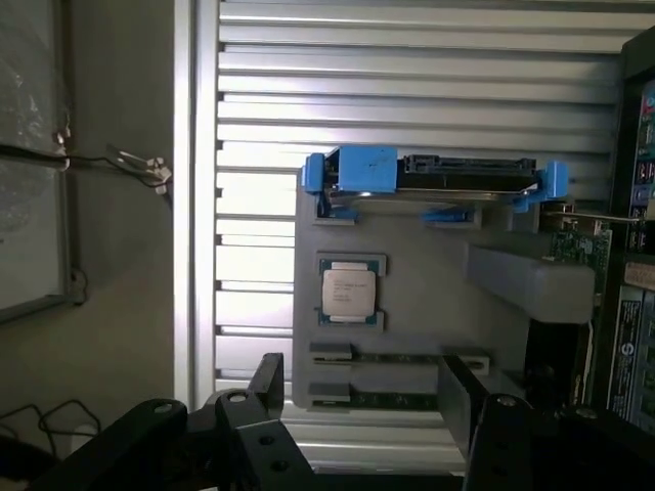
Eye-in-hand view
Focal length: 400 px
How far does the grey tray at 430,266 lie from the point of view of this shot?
roughly 33.7 cm
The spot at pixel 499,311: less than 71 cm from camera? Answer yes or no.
yes
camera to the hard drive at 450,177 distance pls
roughly 18.5 cm
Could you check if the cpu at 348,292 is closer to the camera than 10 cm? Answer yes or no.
no
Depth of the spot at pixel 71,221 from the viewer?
roughly 117.1 cm
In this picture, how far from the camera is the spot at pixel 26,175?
roughly 103.4 cm
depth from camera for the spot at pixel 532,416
roughly 9.4 cm
